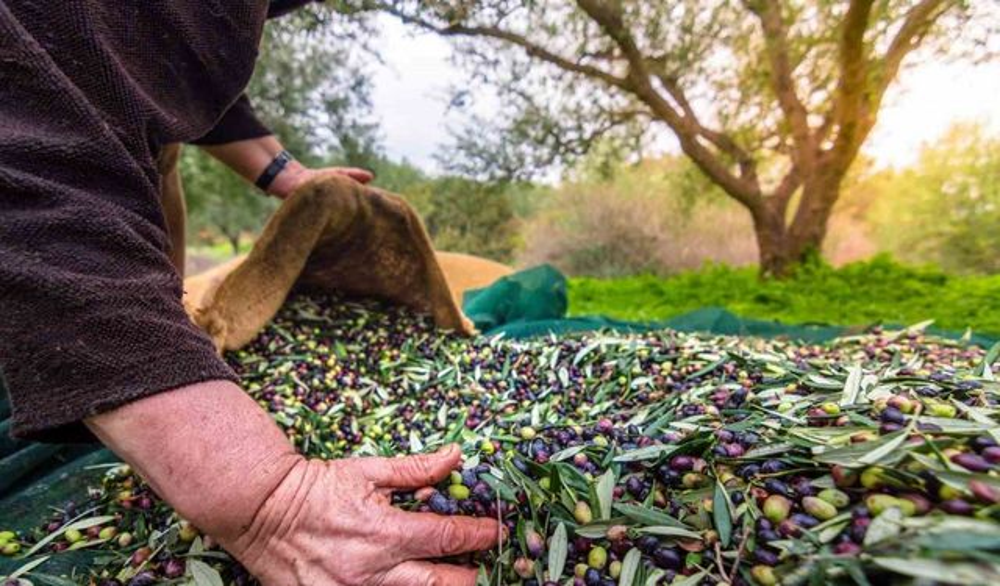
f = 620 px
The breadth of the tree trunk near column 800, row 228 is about 52.2 centimetres.
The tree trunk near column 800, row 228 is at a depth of 458.6 centimetres.
